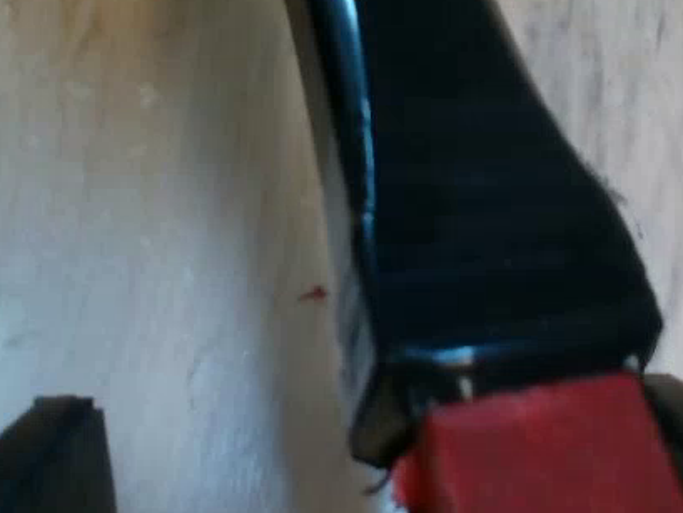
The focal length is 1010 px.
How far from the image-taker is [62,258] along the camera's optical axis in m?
0.20

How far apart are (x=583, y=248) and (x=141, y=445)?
116mm

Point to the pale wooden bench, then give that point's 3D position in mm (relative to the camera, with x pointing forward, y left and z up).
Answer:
[7,112], at (203, 67, 29)

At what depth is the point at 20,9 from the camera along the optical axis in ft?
0.69

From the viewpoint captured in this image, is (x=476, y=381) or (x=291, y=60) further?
(x=291, y=60)

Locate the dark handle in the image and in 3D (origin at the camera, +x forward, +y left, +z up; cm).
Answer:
(458, 146), at (9.9, -1.1, 1.1)

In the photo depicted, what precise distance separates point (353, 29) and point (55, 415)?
0.05 meters

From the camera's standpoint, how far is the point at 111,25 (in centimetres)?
21.0

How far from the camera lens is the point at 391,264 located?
92mm

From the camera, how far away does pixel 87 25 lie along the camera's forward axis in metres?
0.21

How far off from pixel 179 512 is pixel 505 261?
0.11m

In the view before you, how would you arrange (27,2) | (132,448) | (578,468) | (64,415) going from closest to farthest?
(578,468), (64,415), (132,448), (27,2)

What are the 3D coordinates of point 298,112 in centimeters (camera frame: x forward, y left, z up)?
(20.7, 0.9, 2.9)

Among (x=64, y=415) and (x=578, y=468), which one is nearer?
(x=578, y=468)

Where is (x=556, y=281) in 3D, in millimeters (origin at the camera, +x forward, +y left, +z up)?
(91, -19, -2)

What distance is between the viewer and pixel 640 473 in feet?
0.28

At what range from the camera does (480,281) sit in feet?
0.30

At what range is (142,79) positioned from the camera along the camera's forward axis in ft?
0.68

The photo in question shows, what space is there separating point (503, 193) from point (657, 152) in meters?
0.12
